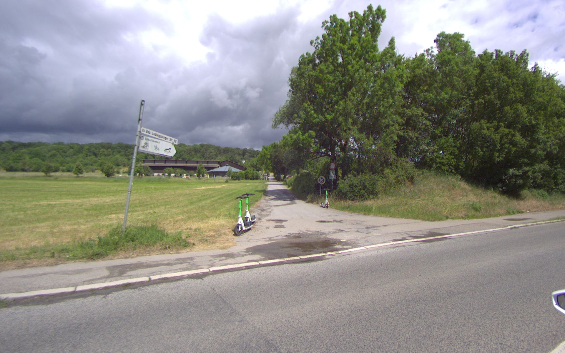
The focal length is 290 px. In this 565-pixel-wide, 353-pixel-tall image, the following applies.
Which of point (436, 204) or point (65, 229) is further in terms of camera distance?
point (436, 204)

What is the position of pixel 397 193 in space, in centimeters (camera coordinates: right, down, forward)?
(663, 81, 1707)

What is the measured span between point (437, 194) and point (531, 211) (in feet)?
21.1

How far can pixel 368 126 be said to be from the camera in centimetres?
1916

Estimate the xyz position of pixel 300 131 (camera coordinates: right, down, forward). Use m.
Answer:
(1.32, -3.75, 23.83)

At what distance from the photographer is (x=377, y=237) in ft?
27.4

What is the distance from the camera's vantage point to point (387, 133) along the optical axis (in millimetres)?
17083

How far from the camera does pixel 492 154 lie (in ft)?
60.5

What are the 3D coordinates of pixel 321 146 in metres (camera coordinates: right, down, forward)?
(3.31, -2.81, 25.97)

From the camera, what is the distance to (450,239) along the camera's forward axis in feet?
26.9

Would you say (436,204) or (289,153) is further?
(289,153)

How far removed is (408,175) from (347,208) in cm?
565

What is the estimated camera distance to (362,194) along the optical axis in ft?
57.3

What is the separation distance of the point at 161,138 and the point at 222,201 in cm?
1154

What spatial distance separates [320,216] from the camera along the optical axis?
13126mm

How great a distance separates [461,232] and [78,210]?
621 inches

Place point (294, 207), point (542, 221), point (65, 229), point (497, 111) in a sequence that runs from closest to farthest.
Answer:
point (65, 229) < point (542, 221) < point (294, 207) < point (497, 111)

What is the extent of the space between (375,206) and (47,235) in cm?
1329

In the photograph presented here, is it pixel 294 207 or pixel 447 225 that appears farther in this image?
pixel 294 207

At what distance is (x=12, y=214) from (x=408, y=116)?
2187 centimetres

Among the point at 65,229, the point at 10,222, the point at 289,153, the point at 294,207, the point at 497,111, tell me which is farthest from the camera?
the point at 289,153

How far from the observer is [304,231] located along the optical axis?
9557 mm

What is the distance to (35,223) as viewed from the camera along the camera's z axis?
970cm
